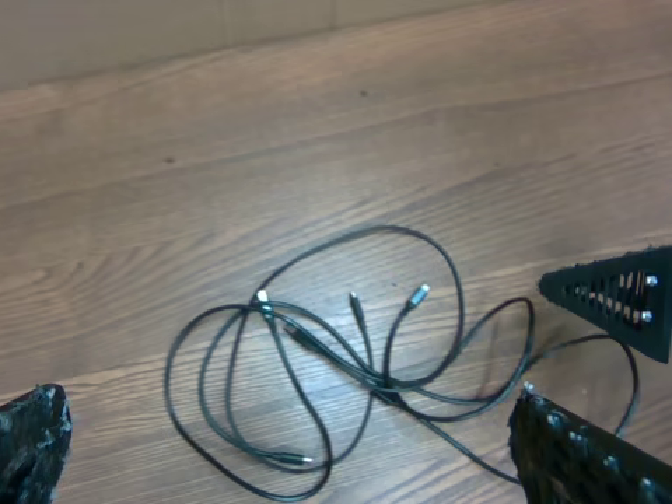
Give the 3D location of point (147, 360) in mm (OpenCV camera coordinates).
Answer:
(-190, 110, 445)

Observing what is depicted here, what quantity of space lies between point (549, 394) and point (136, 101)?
0.577 meters

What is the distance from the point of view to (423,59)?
24.22 inches

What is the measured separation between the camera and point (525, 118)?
59.7cm

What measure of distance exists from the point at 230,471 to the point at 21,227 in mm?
349

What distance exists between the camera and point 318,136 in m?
0.557

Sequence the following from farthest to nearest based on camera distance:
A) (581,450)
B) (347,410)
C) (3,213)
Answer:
1. (3,213)
2. (347,410)
3. (581,450)

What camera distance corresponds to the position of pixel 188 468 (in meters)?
0.415

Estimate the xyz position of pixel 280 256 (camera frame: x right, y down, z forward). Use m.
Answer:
(-0.062, 0.005, 0.498)

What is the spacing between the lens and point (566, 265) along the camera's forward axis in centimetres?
53.0

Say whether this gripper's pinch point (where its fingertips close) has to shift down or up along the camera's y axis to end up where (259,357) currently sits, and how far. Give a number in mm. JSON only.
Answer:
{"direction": "down", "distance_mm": 74}

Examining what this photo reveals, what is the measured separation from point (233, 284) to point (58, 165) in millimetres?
258

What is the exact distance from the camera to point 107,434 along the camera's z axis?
0.417 m

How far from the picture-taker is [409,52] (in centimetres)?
61.7

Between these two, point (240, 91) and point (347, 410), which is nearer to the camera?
point (347, 410)

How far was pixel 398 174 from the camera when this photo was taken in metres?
0.550

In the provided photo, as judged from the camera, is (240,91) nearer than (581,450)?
No

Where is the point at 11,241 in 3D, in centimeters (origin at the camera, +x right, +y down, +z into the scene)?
(-35.8, -1.2, 47.2)

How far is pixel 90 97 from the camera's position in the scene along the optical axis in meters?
0.546

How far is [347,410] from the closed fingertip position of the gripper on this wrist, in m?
0.376

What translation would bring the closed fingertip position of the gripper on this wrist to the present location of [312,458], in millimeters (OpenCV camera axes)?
(-14, 163, 336)

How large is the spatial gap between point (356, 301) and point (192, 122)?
0.296m

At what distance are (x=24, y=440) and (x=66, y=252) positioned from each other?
468mm

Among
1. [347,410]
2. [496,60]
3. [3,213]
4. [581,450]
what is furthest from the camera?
[496,60]

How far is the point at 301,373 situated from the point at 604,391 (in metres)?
0.309

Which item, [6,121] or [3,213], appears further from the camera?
[6,121]

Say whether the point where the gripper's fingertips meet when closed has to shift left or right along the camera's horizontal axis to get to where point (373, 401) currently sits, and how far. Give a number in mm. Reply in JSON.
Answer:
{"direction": "right", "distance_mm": 45}
